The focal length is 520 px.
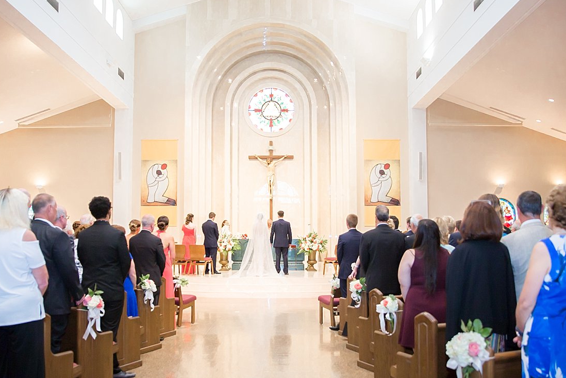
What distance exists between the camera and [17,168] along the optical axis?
51.5 feet

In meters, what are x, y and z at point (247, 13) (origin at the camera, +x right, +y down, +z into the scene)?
(-1.05, -5.17, 15.72)

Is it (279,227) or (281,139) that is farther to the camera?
(281,139)

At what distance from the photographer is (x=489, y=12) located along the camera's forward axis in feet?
30.5

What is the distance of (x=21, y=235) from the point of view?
3.10 m

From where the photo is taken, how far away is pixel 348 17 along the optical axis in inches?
613

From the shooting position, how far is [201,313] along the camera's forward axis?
351 inches

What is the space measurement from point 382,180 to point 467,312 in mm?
12030

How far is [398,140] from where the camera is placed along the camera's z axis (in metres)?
15.2

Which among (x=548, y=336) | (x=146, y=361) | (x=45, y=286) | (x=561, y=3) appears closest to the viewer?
(x=548, y=336)

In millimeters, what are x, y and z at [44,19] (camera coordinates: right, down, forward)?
(-4276, -3037, 9456)

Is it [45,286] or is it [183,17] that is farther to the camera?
[183,17]

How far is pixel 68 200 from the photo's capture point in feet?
50.5

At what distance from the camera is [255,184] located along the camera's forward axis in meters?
17.6

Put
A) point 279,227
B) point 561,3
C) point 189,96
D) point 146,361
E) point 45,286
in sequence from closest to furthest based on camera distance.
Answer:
point 45,286 < point 146,361 < point 561,3 < point 279,227 < point 189,96

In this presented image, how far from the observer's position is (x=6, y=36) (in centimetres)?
999

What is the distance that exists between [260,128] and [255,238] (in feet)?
20.4

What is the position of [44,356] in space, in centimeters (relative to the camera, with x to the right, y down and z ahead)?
(-158, 111, 338)

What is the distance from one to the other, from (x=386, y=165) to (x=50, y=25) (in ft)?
30.6

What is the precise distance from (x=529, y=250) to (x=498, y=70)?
9.86 metres

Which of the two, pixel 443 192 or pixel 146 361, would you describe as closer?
pixel 146 361

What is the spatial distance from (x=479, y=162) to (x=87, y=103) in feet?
38.1

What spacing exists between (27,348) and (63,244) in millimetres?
872
